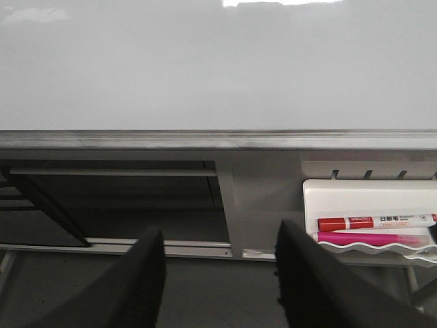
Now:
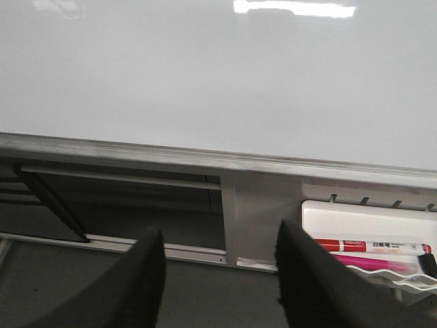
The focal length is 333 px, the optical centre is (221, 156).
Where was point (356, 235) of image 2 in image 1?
[362, 211]
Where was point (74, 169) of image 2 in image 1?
[64, 167]
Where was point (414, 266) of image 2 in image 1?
[425, 238]
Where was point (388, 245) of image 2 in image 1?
[396, 218]
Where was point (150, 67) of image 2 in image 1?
[128, 45]
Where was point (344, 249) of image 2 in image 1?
[350, 227]
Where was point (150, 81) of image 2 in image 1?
[129, 60]
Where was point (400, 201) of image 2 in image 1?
[405, 171]
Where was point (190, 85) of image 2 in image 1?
[172, 61]
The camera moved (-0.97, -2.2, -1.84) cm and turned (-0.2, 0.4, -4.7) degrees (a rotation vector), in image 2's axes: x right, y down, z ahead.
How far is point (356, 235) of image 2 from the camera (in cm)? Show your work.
Match in image 1: (362, 211)
Lens distortion: small
With the camera's turn undone = (362, 211) rotated by (0.2, -0.4, 4.7) degrees = (354, 221)
Shift in y = 221 - 235 = -14 px
Pixels from centre = 221 - 156 = 65 px
Depth = (focal length * move down - pixels from centre * move ahead) / shift = (333 * (-2.2) - 65 * (-1.84)) / (-14) = (-732.6 - (-119.6)) / (-14) = -613 / (-14) = 43.8 cm
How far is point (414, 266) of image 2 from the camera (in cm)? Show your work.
Match in image 1: (425, 238)
Lens distortion: small
With the camera's turn undone = (425, 238) rotated by (0.2, -0.4, 4.7) degrees = (414, 253)
Shift in y = 253 - 266 = -13 px
Pixels from centre = 253 - 156 = 97 px
Depth = (focal length * move down - pixels from centre * move ahead) / shift = (333 * (-2.2) - 97 * (-1.84)) / (-13) = (-732.6 - (-178.48)) / (-13) = -554.12 / (-13) = 42.6 cm
